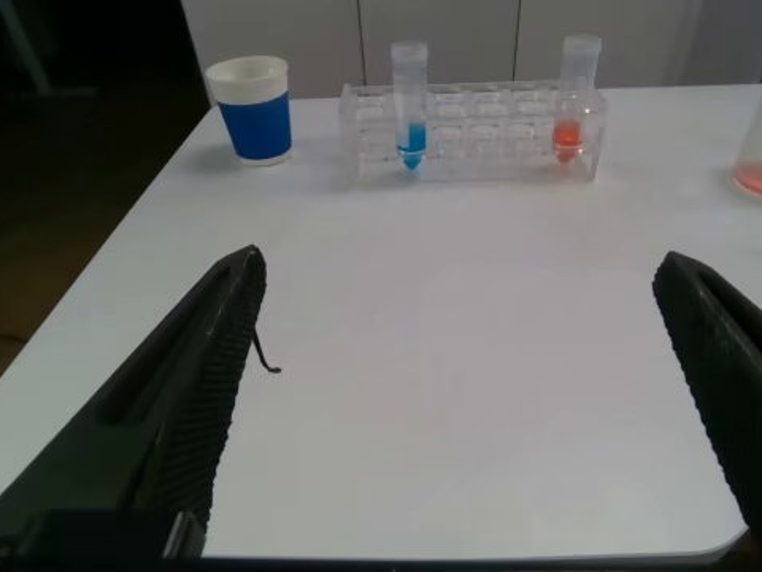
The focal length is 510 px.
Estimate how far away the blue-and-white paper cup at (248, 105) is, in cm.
51.0
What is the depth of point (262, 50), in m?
1.250
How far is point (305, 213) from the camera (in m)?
0.456
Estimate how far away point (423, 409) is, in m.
0.296
